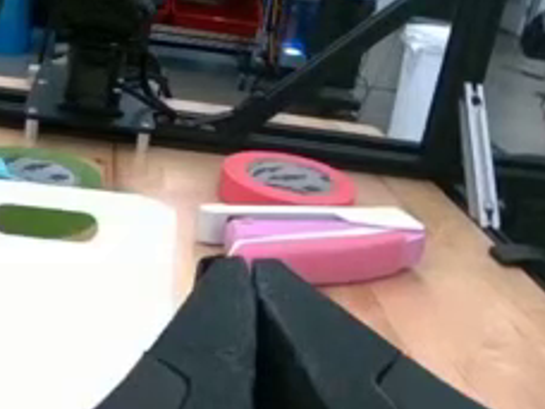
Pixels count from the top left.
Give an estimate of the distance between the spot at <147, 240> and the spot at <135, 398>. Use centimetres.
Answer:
32.6 cm
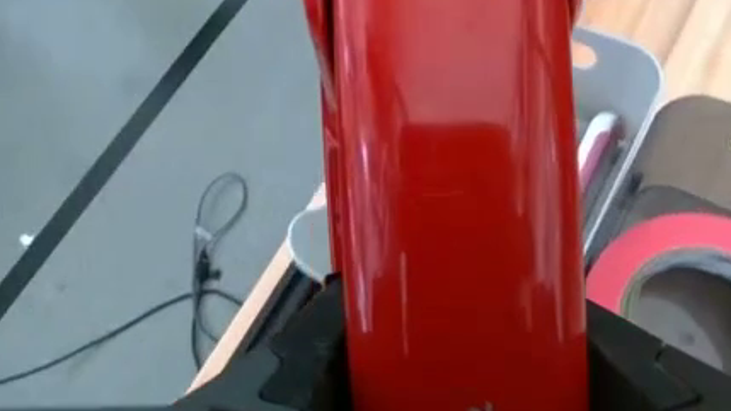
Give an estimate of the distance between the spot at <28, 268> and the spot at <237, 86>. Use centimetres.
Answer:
69.3 cm
